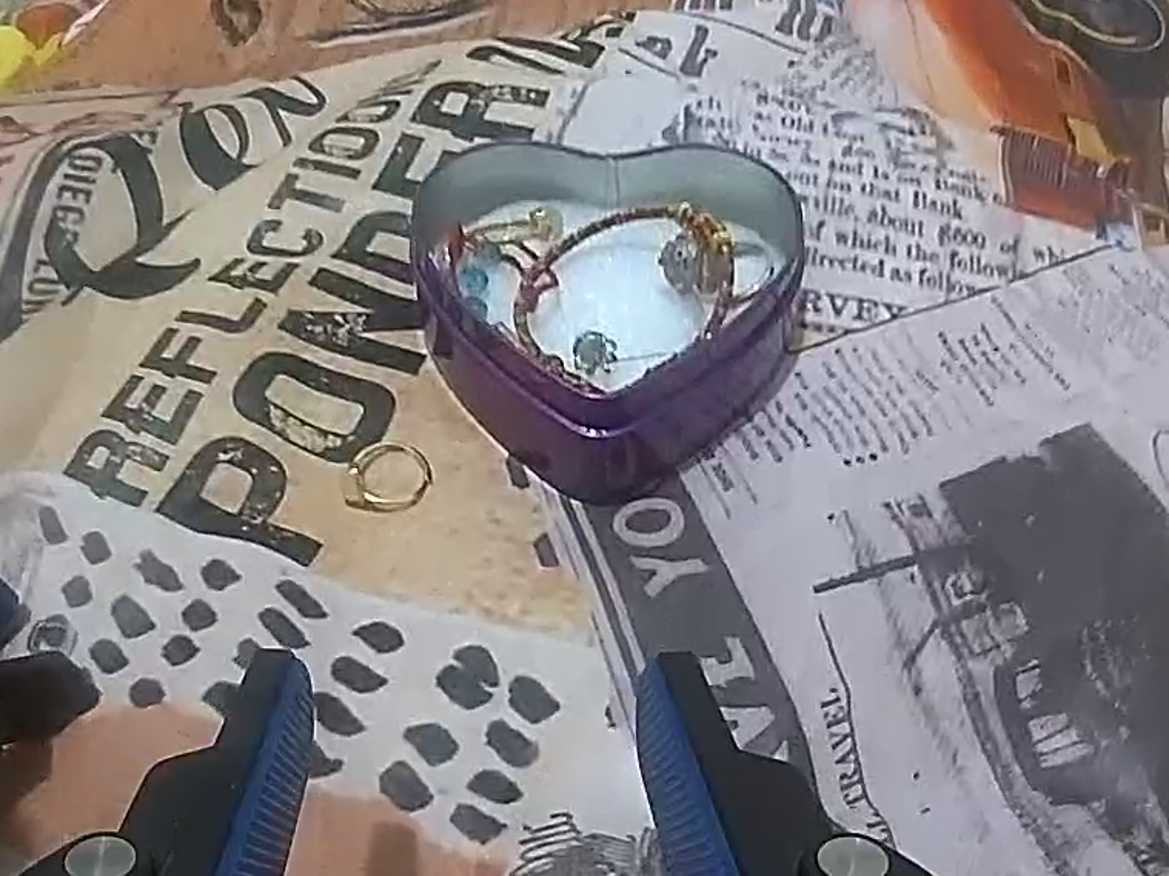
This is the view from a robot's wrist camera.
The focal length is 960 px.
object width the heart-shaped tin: 9 centimeters
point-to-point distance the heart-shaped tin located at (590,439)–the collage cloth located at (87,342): 15 centimeters
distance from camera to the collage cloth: 26 centimeters
